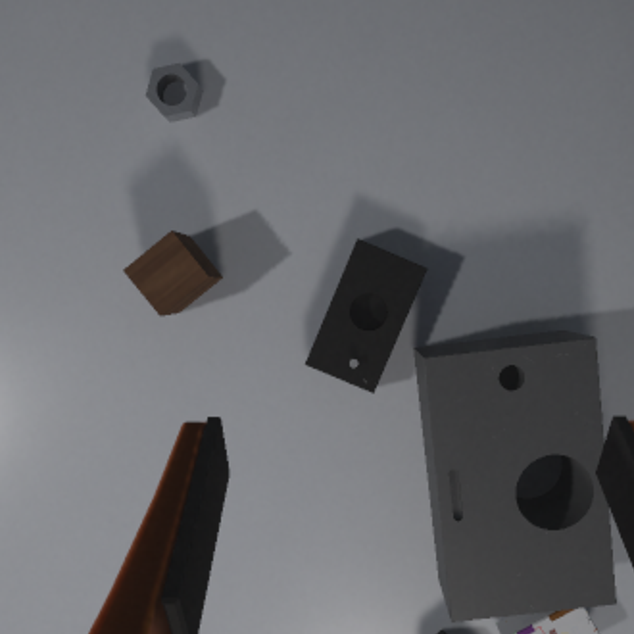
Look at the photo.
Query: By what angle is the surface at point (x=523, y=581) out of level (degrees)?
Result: 0 deg.
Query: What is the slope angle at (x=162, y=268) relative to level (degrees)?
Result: 0 deg.
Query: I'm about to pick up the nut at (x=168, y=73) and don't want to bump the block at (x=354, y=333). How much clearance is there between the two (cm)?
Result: 11.4 cm.
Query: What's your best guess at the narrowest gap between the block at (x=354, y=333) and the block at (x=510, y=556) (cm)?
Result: 1.3 cm.
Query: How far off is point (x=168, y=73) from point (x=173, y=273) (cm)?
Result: 11.1 cm.
